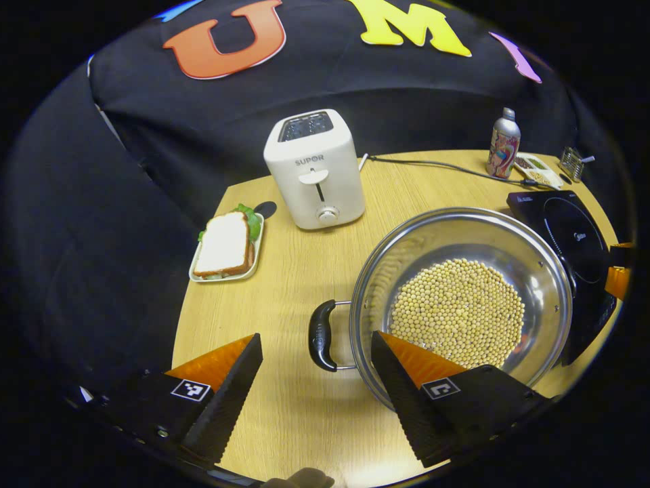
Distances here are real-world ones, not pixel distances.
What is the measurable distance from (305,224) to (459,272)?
23.5 cm

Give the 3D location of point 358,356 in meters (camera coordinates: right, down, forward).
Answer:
(0.028, 0.106, 0.156)

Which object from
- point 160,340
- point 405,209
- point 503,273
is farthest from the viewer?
point 160,340

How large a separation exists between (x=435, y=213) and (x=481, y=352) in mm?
193

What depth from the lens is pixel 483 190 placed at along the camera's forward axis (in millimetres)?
335

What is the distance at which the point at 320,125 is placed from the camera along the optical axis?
27.8 cm

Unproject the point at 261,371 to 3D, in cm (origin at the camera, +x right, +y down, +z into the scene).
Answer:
(-7.7, 17.7, 21.4)

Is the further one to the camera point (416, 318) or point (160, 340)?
point (160, 340)

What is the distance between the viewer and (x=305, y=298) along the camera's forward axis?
275mm

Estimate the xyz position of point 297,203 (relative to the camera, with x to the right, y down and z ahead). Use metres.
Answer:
(-0.038, -0.063, 0.293)

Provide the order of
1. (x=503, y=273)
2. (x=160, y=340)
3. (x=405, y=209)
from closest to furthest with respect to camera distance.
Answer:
(x=503, y=273)
(x=405, y=209)
(x=160, y=340)

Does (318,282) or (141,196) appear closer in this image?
(318,282)

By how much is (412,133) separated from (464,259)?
40.3cm

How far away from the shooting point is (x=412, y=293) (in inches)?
9.41

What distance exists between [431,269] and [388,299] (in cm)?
7.5

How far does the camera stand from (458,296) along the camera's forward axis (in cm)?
22.6

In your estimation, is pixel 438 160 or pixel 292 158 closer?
pixel 292 158

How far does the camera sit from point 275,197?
0.435 m

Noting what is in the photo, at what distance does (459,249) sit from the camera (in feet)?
0.785

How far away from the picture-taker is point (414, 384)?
0.073 m

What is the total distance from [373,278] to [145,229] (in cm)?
59.4

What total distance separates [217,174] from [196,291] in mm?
375

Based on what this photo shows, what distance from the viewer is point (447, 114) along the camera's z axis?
394mm
